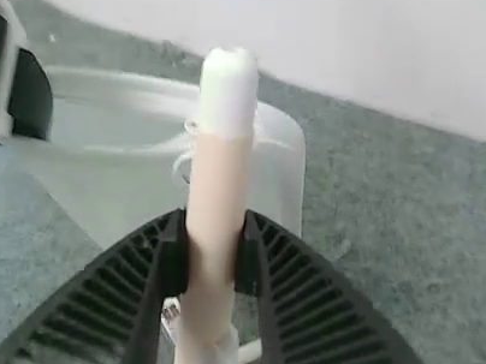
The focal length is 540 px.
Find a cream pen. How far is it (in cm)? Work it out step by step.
Position in the image: (207, 339)
Opposite edges: (185, 224), (240, 228)
Size in pixels = √((240 − 185)² + (228 − 224)²) = 55 px
Physical size ≈ 1.3 cm
Distance from the camera = focal length × physical size ÷ size in pixels = 540 × 1.3 ÷ 55 = 12.8 cm
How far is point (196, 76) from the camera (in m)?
0.569
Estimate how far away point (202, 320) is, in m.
0.134
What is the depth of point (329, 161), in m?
0.461
